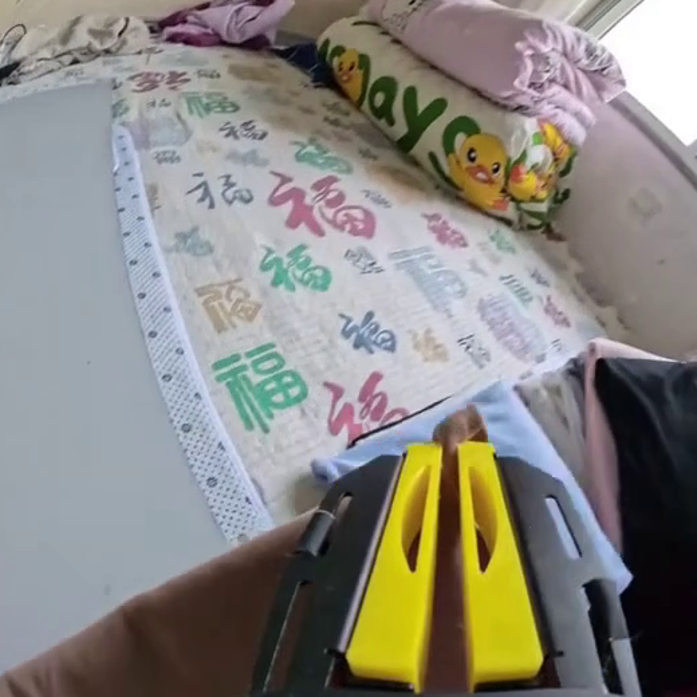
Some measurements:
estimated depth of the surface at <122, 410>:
13 inches.
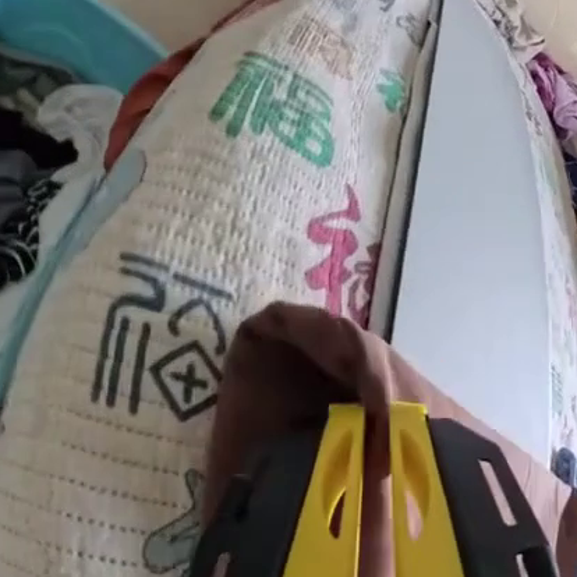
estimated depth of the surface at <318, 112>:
11 inches.
